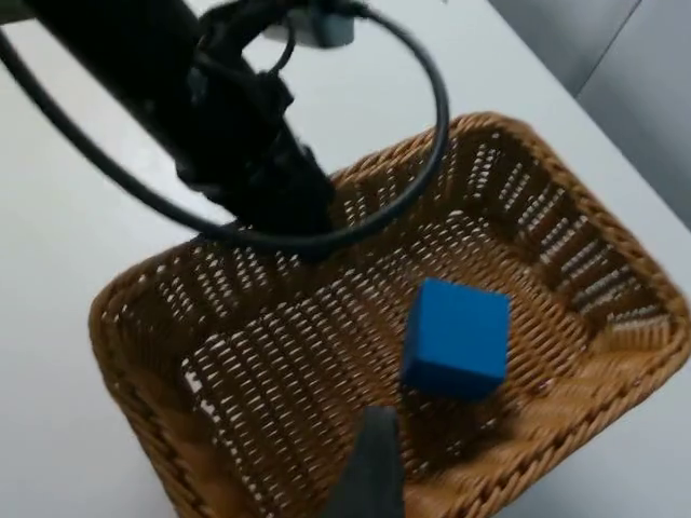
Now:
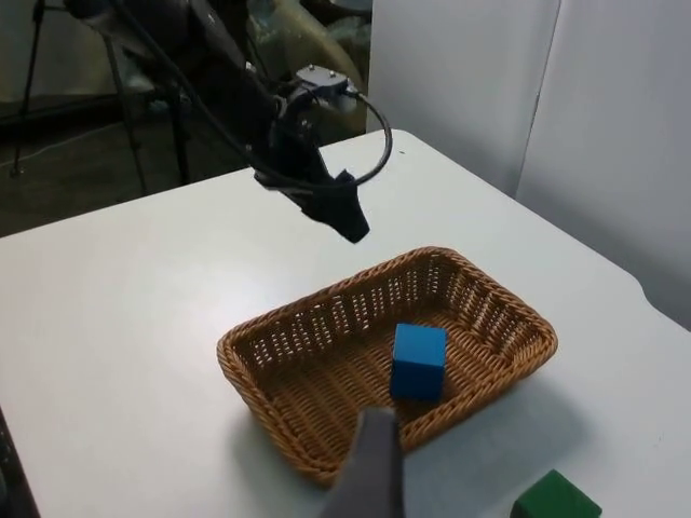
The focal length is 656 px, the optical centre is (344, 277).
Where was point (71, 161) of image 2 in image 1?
out of view
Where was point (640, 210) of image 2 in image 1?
out of view
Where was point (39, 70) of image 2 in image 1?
out of view
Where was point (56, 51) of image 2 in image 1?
out of view
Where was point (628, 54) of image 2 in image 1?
out of view
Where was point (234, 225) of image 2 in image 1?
hidden
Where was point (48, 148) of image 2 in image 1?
out of view
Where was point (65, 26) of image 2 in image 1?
out of view
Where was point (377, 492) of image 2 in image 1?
on the gripper
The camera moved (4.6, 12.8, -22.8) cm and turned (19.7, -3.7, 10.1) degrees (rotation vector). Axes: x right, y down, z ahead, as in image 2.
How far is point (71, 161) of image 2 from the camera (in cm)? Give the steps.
In image 1: out of view, so can't triangulate
Depth by eye ≈ 250.5 cm
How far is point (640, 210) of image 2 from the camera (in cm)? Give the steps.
In image 1: out of view, so can't triangulate
Depth by eye ≈ 85.8 cm
